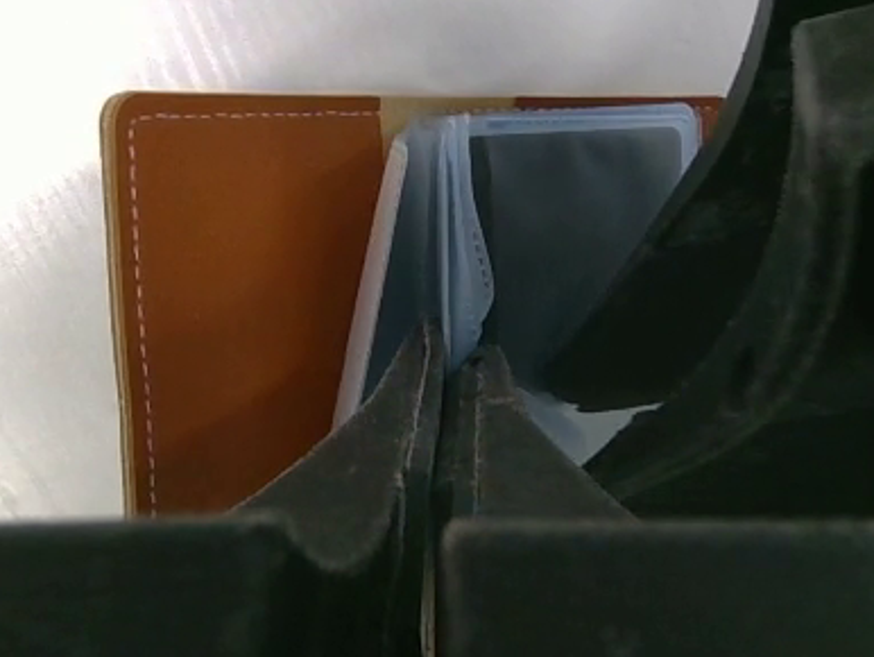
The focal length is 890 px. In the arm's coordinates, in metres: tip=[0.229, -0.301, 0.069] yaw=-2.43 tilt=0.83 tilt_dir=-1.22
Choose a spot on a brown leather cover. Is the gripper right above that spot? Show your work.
Brown leather cover: pixel (241, 195)
Where the gripper would land: (392, 313)
Offset right in the image ≈ -0.033 m
Offset up in the image ≈ 0.028 m
Image right, in the arm's axes = (cos(yaw), sin(yaw)) = (cos(-2.43), sin(-2.43)) = (-0.757, -0.653)
Image up, in the arm's axes = (-sin(yaw), cos(yaw)) = (0.653, -0.757)
Move = offset right × image right + offset up × image up = -0.033 × (-0.757, -0.653) + 0.028 × (0.653, -0.757) = (0.043, 0.000) m
Goal = tip + move = (0.229, -0.301) + (0.043, 0.000) = (0.272, -0.301) m
Length of the move = √(0.043² + 0.000²) = 0.043 m
Lined up (within 0.02 m)? 0.043 ≥ 0.02, so no
